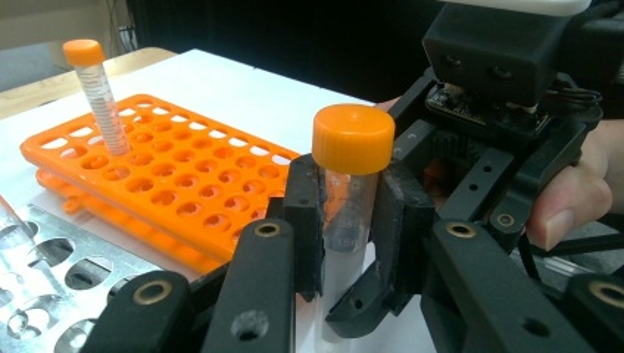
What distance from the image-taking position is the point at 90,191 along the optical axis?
22.8 centimetres

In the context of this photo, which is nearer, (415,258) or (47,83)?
(415,258)

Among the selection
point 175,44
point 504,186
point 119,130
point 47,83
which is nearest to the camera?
point 504,186

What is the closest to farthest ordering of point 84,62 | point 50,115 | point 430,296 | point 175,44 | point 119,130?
1. point 430,296
2. point 84,62
3. point 119,130
4. point 50,115
5. point 175,44

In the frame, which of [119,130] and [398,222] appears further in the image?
[119,130]

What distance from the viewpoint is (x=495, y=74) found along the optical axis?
12.1 centimetres

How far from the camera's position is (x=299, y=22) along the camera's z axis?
1.09m

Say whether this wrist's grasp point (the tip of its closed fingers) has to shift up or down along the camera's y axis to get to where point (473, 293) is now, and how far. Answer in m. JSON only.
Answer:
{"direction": "down", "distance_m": 0.017}

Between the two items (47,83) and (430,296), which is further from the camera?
(47,83)

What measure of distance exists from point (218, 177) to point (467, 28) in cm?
19.1

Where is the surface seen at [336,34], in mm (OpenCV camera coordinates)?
(81, -468, 1049)

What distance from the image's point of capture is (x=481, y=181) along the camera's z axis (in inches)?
4.69

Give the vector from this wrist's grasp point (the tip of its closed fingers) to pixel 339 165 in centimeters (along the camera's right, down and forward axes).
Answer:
(-0.3, -0.5, -3.0)

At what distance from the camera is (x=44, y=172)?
0.25 metres

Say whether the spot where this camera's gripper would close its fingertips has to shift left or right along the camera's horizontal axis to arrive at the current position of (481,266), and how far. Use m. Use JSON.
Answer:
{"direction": "right", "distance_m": 0.022}

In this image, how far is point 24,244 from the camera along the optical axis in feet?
0.50

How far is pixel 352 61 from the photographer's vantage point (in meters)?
1.07

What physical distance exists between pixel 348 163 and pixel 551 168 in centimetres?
8.6

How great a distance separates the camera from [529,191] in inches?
4.48

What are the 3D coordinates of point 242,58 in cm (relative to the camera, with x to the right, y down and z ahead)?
(-27.9, -47.7, 128.1)

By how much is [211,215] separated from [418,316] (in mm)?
166

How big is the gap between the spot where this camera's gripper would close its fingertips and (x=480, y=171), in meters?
0.06

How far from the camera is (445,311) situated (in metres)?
0.07

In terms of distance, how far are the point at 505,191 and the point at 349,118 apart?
0.07m

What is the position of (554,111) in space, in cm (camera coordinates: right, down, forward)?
(9.7, -2.6, 12.7)

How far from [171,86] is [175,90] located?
0.01 meters

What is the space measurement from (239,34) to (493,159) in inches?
50.70
